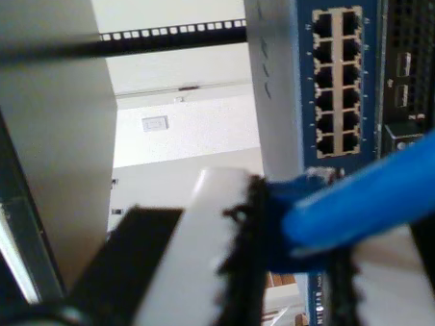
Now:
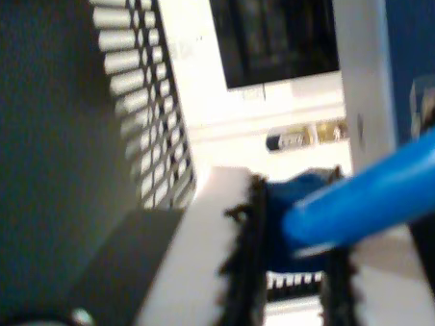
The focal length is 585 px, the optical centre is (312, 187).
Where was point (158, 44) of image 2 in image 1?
out of view
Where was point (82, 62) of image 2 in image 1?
out of view
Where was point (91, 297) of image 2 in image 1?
on the gripper
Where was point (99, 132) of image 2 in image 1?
out of view
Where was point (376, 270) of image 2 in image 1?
moved
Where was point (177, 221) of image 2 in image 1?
on the gripper
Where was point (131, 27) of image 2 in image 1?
out of view
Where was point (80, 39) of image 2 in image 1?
out of view
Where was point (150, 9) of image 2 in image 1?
out of view
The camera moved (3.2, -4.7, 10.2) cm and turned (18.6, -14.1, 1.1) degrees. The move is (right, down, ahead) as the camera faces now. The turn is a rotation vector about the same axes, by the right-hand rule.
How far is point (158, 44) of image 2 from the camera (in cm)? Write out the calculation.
Same point in image 1: out of view, so can't triangulate
Depth by eye ≈ 56.6 cm
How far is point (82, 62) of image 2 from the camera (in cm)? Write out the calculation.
Same point in image 1: out of view, so can't triangulate
Depth by eye ≈ 36.5 cm
